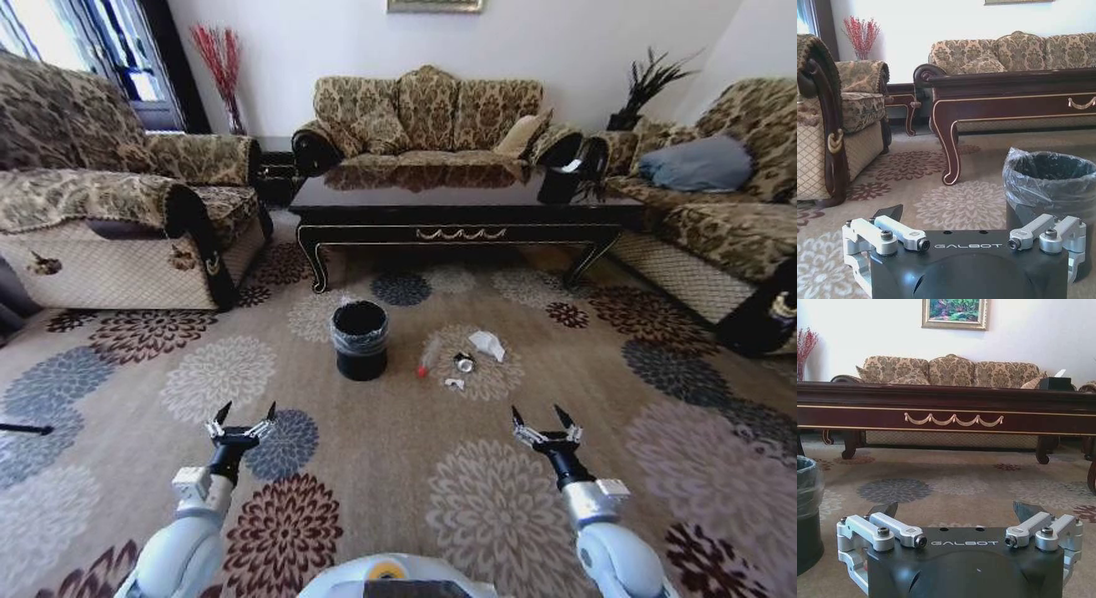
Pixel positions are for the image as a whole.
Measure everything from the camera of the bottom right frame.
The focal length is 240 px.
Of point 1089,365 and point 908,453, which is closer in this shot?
point 908,453

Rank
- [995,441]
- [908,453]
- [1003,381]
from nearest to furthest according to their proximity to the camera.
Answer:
1. [908,453]
2. [995,441]
3. [1003,381]

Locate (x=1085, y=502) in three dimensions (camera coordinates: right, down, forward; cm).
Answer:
(64.5, 25.4, 113.3)

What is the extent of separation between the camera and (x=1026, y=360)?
3.118m

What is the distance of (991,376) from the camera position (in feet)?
9.214

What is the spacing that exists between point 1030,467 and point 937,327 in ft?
7.111

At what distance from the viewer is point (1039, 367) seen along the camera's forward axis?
3.139m

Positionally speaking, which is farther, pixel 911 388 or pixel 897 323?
pixel 897 323

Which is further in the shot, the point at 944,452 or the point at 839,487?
the point at 944,452

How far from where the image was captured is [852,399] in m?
1.094

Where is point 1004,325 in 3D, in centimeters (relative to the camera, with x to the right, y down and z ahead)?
(72.4, -153.2, 303.2)

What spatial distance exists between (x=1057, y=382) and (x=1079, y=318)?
2424mm

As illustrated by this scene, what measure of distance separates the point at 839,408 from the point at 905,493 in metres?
0.503

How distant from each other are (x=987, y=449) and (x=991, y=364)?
3.637 feet

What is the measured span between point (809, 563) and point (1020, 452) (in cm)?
204.8

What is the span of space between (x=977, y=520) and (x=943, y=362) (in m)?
2.309

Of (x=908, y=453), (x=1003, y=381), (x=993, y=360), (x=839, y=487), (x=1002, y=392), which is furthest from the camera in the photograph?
(x=993, y=360)

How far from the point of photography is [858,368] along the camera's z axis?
2.351 m

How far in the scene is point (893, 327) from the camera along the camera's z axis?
2996 mm

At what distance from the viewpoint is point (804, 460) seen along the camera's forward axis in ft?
2.288

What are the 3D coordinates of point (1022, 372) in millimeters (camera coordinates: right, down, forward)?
(872, -881, 2819)

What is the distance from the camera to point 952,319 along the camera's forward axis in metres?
2.995

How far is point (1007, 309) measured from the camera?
3000 mm
